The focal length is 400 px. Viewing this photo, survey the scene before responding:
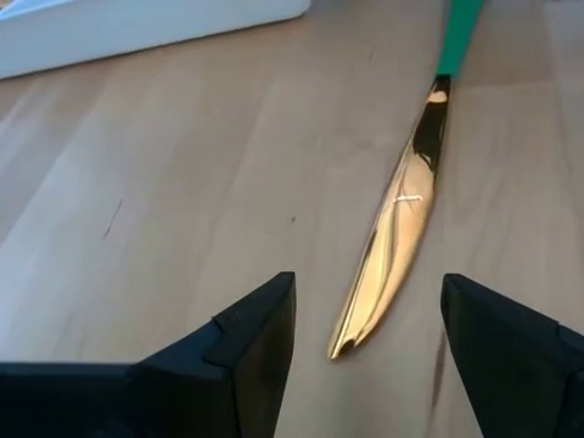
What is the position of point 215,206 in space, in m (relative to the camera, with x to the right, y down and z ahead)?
(-0.036, -0.006, 0.192)

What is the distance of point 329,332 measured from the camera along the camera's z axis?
14.0 cm

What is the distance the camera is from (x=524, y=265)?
4.97 inches

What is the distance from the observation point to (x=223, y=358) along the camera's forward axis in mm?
63

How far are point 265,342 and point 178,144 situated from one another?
177mm

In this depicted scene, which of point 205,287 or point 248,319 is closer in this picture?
point 248,319

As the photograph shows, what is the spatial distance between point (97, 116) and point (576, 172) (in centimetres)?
27.8

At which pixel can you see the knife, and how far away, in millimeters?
(398, 245), 144 millimeters

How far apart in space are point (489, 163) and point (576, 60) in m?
0.07

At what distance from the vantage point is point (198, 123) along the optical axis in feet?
0.76

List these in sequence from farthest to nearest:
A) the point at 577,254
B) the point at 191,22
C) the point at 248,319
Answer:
the point at 191,22 → the point at 577,254 → the point at 248,319

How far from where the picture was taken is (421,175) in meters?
0.16

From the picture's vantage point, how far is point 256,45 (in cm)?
25.5

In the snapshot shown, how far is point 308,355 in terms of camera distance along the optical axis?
0.453 feet

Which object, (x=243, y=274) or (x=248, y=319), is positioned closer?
(x=248, y=319)

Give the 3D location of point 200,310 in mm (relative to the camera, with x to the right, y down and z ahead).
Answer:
(-37, 38, 164)

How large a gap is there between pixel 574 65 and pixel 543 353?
0.519 ft

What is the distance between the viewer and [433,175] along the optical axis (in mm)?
154
